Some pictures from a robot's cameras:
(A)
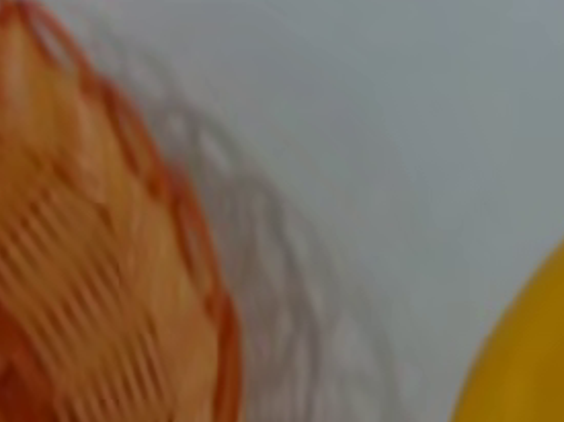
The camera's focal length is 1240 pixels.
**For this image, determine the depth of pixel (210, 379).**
25.7 cm

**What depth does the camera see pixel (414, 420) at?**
26.2 cm

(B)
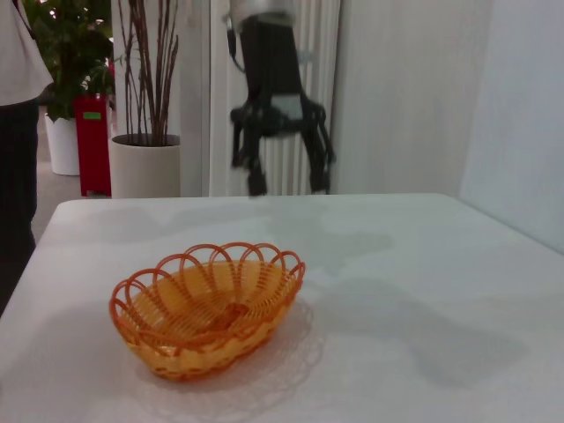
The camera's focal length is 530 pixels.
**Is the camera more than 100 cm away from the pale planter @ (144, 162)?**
Yes

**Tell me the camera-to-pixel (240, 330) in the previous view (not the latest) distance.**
27.9 cm

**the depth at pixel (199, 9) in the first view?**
31.4 cm

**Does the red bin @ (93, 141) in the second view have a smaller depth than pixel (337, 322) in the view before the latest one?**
No

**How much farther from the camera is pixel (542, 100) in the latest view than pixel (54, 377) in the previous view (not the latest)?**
39.7 cm

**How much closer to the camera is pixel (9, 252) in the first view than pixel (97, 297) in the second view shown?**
18.4 cm

